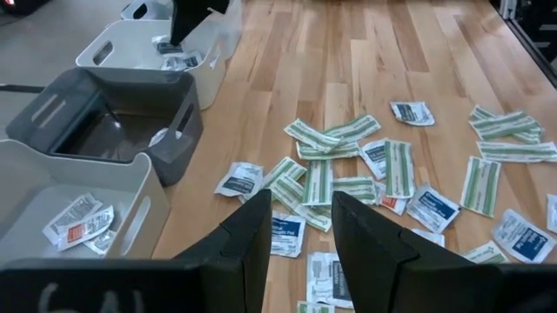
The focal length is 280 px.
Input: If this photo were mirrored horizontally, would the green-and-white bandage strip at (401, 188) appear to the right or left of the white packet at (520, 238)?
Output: right
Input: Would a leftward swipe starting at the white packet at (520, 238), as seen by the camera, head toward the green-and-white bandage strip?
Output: yes
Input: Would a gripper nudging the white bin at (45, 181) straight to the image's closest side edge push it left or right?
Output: left
